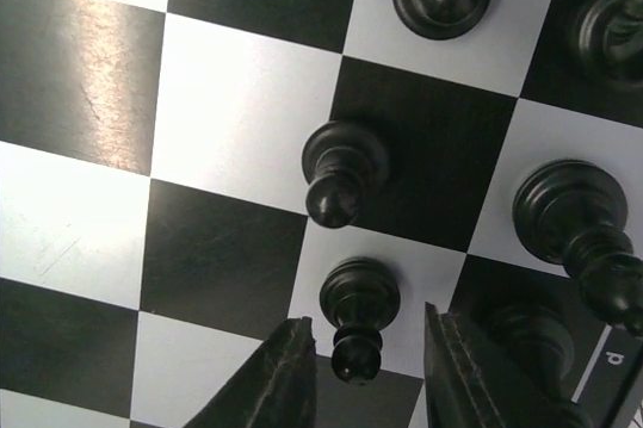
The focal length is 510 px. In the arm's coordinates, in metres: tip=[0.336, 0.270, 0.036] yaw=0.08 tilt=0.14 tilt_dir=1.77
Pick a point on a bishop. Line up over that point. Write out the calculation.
Bishop: pixel (577, 218)
Going straight down, the gripper lands at: (379, 345)
Gap right in the image ≈ 0.031 m
Gap up in the image ≈ 0.029 m
Image right, in the arm's axes = (cos(yaw), sin(yaw)) = (cos(0.08), sin(0.08)) = (0.997, 0.080)
Image up, in the arm's axes = (-sin(yaw), cos(yaw)) = (-0.080, 0.997)
Move = gap right × image right + gap up × image up = 0.031 × (0.997, 0.080) + 0.029 × (-0.080, 0.997) = (0.029, 0.031) m
New position = tip + move = (0.336, 0.270) + (0.029, 0.031) = (0.365, 0.301) m
Length of the move = √(0.029² + 0.031²) = 0.042 m
Lined up before the move (within 0.02 m)? 0.042 ≥ 0.02, so no
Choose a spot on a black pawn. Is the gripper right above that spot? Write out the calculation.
Black pawn: pixel (359, 305)
Going straight down, the gripper lands at: (379, 345)
Gap right in the image ≈ -0.003 m
Gap up in the image ≈ 0.007 m
Image right, in the arm's axes = (cos(yaw), sin(yaw)) = (cos(0.08), sin(0.08)) = (0.997, 0.080)
Image up, in the arm's axes = (-sin(yaw), cos(yaw)) = (-0.080, 0.997)
Move = gap right × image right + gap up × image up = -0.003 × (0.997, 0.080) + 0.007 × (-0.080, 0.997) = (-0.004, 0.007) m
New position = tip + move = (0.336, 0.270) + (-0.004, 0.007) = (0.332, 0.277) m
Length of the move = √((-0.004)² + 0.007²) = 0.008 m
Lined up (within 0.02 m)? 0.008 < 0.02, so yes
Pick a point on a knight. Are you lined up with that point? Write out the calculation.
Knight: pixel (638, 29)
Going straight down, the gripper lands at: (379, 345)
Gap right in the image ≈ 0.037 m
Gap up in the image ≈ 0.057 m
Image right, in the arm's axes = (cos(yaw), sin(yaw)) = (cos(0.08), sin(0.08)) = (0.997, 0.080)
Image up, in the arm's axes = (-sin(yaw), cos(yaw)) = (-0.080, 0.997)
Move = gap right × image right + gap up × image up = 0.037 × (0.997, 0.080) + 0.057 × (-0.080, 0.997) = (0.032, 0.060) m
New position = tip + move = (0.336, 0.270) + (0.032, 0.060) = (0.368, 0.330) m
Length of the move = √(0.032² + 0.060²) = 0.068 m
Lined up (within 0.02 m)? 0.068 ≥ 0.02, so no
